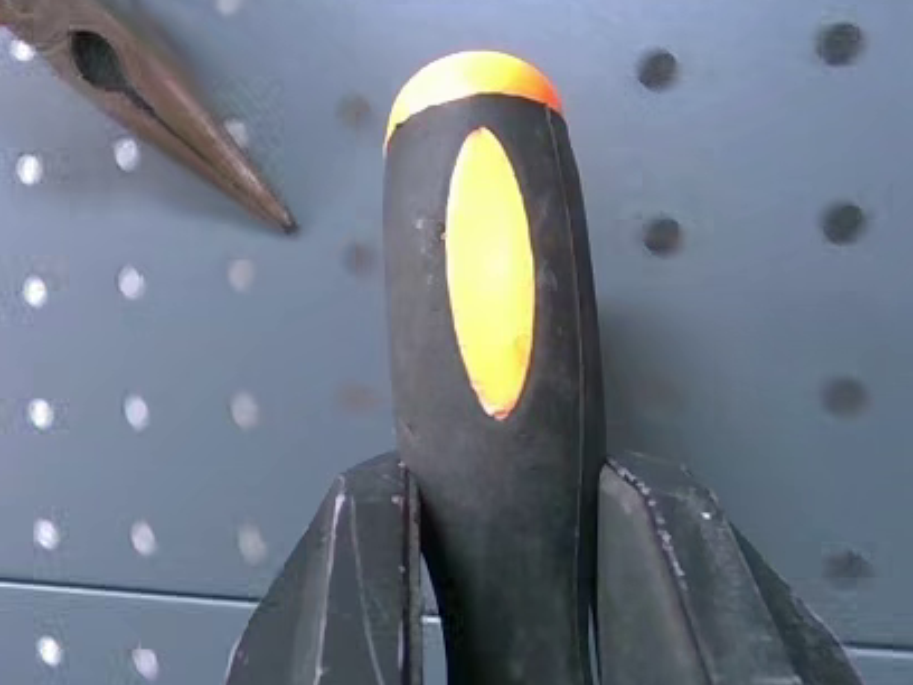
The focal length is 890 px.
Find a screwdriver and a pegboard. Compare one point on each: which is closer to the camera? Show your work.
Screwdriver: at (497, 421), depth ~ 8.8 cm
Pegboard: at (876, 263), depth ~ 12.0 cm
Compare the depths: 8.8 < 12.0
Closer to the camera: screwdriver
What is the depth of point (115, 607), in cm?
16.8
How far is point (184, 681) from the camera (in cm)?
16.3
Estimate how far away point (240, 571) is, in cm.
15.8
